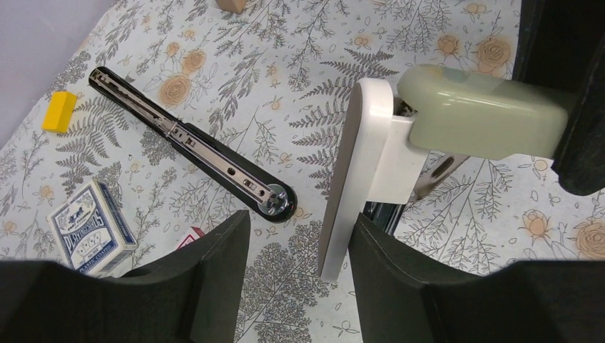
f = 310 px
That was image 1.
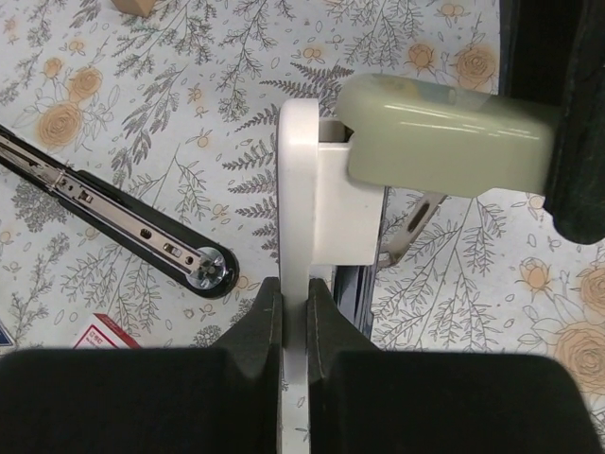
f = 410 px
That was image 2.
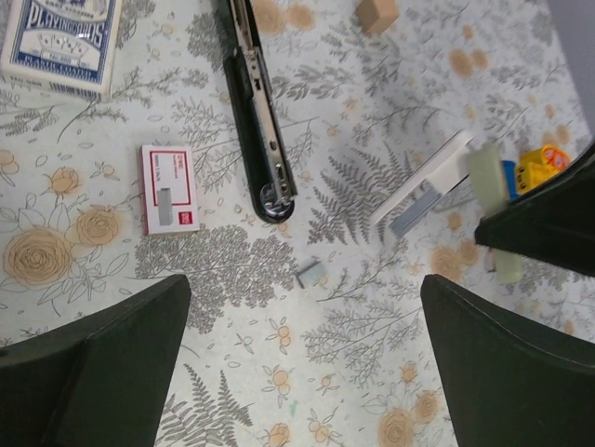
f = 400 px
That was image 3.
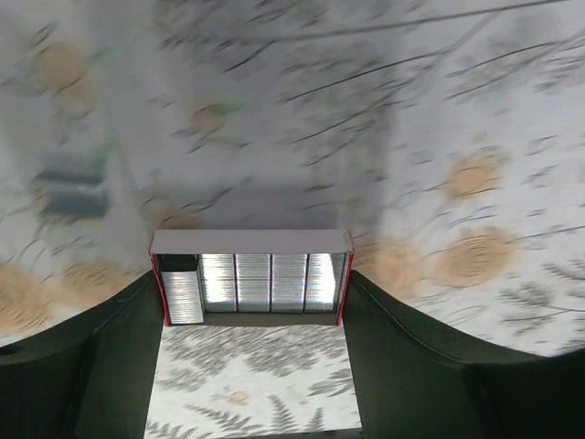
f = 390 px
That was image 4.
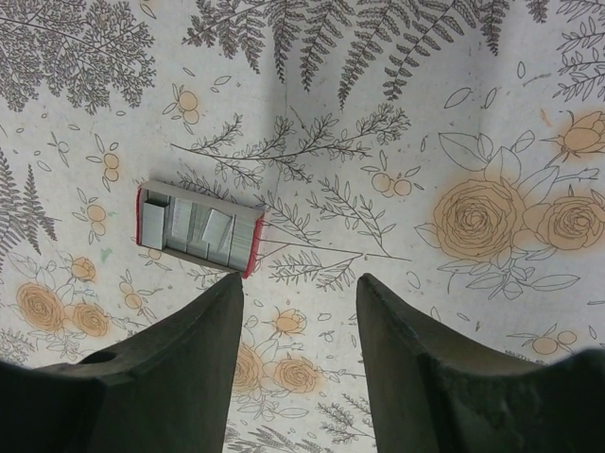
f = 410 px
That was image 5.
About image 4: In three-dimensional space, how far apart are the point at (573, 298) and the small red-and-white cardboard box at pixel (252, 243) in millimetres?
about 143 millimetres

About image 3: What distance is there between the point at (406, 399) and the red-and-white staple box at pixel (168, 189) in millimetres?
about 285 millimetres

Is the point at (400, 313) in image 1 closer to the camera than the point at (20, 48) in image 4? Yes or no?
yes

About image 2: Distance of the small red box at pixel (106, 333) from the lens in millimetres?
about 264 millimetres

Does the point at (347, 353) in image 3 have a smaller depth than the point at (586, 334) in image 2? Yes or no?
no

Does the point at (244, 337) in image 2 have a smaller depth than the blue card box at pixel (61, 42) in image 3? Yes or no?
yes

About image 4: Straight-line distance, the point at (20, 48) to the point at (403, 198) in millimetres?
about 125 millimetres

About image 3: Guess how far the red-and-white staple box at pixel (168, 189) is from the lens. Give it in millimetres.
about 304 millimetres

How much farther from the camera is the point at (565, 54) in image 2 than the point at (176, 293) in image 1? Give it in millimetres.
47 millimetres

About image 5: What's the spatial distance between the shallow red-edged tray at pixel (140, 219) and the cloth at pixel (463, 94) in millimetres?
about 174 millimetres

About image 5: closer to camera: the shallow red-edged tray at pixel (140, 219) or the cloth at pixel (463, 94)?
the cloth

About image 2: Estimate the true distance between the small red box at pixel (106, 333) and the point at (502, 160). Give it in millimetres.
about 258 millimetres

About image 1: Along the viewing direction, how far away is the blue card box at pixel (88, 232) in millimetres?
about 303 millimetres

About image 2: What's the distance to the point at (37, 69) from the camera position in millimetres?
about 350 millimetres

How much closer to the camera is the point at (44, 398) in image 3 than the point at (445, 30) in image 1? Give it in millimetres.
221 millimetres

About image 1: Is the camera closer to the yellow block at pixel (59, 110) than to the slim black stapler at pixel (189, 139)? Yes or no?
no

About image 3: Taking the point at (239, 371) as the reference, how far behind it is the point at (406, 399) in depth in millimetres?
about 57 millimetres

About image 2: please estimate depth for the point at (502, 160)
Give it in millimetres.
about 94 millimetres

